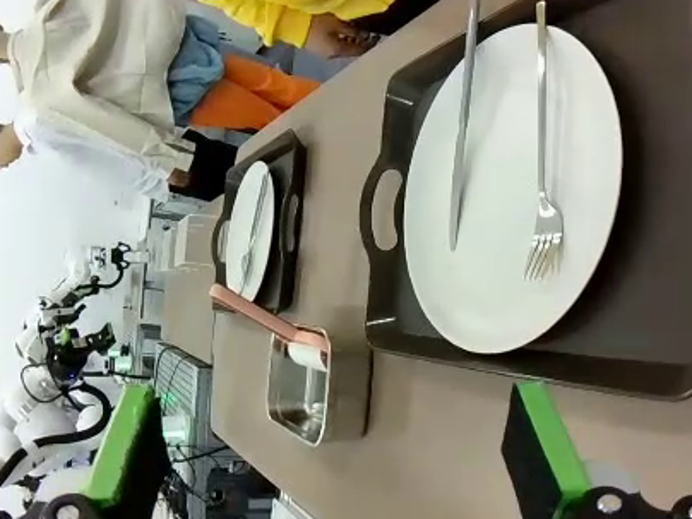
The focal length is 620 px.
What's the distance to the surface at (360, 143) from the camera position? A rough figure will do.
Answer: 76 centimeters
What's the distance to the surface at (471, 504) from the camera position? A rough figure will do.
Answer: 48 centimeters
What's the distance to the surface at (264, 71) from the camera position? A rough figure will do.
Answer: 221 centimeters
What's the distance to the surface at (513, 256) from the camera position? A rough figure will do.
Answer: 46 centimeters
What's the distance to the surface at (449, 184) from the camera position? A rough figure will do.
Answer: 54 centimeters
What's the distance to the surface at (184, 276) from the camera position? A rough figure will do.
Answer: 263 centimeters
From where this photo was taken, how far away is the surface at (668, 202)? A rough figure will do.
Answer: 35 centimeters
